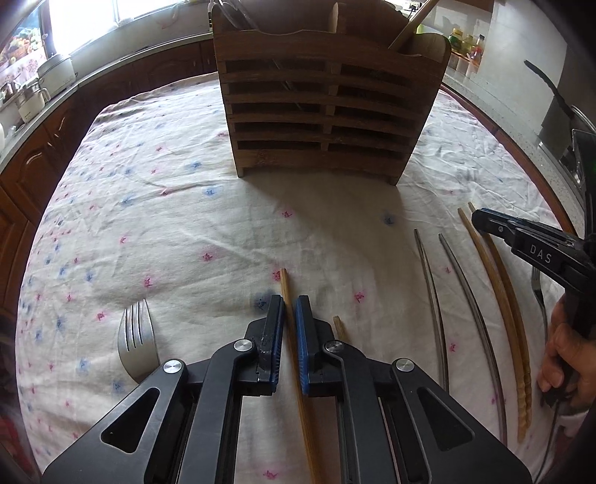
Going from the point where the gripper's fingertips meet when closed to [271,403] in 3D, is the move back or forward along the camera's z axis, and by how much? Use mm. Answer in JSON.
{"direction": "back", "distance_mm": 33}

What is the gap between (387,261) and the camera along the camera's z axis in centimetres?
14.3

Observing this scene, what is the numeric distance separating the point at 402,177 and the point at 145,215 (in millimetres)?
226

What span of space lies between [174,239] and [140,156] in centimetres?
13.5

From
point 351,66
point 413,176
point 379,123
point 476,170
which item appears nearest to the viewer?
point 351,66

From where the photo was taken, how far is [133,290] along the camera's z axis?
126 millimetres

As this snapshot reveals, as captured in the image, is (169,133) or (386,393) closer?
(386,393)

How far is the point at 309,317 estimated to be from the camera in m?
0.099

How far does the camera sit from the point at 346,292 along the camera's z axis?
13.1cm

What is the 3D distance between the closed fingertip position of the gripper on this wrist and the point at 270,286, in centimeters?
1.4

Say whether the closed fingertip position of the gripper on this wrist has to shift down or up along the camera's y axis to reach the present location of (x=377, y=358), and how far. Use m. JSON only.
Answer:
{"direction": "down", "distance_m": 0.029}

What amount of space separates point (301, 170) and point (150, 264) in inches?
5.42

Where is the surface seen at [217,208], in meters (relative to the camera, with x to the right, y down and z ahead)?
(-0.050, -0.026, 0.162)

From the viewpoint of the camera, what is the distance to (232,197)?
0.550ft

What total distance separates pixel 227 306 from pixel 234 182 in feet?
0.329

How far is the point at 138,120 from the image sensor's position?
254 millimetres

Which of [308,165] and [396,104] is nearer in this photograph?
[396,104]

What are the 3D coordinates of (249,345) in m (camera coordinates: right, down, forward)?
(-0.013, 0.036, 0.077)

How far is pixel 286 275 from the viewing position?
5.36 inches

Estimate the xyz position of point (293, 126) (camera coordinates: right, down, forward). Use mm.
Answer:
(5, -82, 146)

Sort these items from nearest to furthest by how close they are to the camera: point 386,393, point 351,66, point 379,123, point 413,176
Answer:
point 386,393, point 351,66, point 379,123, point 413,176

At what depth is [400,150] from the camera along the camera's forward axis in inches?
6.09

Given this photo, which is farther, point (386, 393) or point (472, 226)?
point (472, 226)

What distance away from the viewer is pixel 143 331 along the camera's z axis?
0.106 metres

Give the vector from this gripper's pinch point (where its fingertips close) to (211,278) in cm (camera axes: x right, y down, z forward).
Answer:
(-4.5, -1.4, 0.3)

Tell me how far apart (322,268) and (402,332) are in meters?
0.065

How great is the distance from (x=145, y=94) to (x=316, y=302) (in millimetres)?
460
